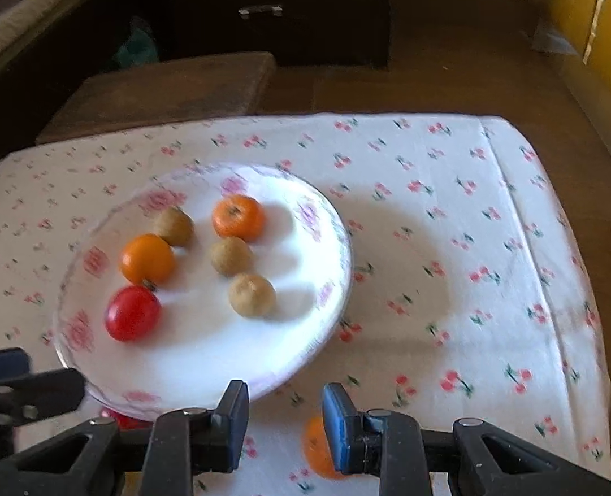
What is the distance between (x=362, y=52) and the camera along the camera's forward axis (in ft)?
2.960

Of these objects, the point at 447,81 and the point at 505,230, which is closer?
the point at 505,230

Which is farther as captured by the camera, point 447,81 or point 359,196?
point 447,81

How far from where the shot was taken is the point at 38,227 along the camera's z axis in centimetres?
33.4

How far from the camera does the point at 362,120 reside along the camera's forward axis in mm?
362

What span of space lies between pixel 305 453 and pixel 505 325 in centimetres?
13.7

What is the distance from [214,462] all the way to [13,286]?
0.979ft

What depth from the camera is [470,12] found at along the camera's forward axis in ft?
3.555

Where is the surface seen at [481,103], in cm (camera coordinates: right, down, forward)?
(38.8, -32.5, 83.6)

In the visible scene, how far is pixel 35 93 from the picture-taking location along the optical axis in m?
0.543

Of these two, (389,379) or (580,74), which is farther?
(580,74)

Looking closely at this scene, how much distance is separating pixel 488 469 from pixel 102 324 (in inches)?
9.63

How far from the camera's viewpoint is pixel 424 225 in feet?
0.938

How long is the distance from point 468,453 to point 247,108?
15.54 inches

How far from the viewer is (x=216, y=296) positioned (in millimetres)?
258

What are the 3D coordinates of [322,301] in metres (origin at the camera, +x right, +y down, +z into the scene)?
(0.009, 0.029, 0.229)

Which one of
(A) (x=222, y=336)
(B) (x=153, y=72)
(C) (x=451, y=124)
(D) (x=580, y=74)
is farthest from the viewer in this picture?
(D) (x=580, y=74)

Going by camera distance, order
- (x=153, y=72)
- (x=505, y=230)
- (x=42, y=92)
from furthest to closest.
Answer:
1. (x=42, y=92)
2. (x=153, y=72)
3. (x=505, y=230)

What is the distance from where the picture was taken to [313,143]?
35.7 cm

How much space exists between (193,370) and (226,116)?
271 millimetres

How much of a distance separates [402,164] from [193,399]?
0.779ft

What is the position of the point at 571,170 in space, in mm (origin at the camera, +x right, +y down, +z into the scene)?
(520, -164, 698)

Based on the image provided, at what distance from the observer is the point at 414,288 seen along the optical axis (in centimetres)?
25.4
